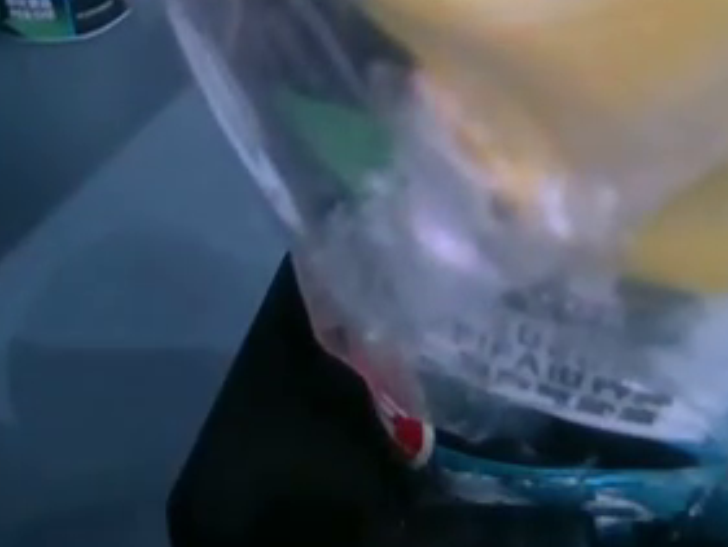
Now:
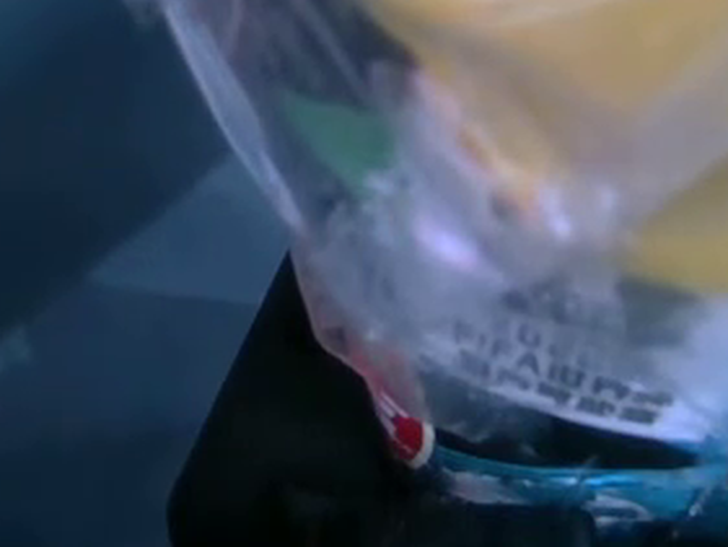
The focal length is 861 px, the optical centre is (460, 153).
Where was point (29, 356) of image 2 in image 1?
out of view
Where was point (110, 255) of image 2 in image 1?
out of view
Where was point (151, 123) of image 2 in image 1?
out of view
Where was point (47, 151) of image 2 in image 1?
out of view
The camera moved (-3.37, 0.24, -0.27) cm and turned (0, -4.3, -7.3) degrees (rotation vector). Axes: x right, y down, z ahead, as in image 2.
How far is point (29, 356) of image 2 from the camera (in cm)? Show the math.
In image 1: out of view, so can't triangulate
Depth ~ 24.5 cm
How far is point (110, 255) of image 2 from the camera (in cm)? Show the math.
In image 1: out of view, so can't triangulate
Depth ~ 27.0 cm
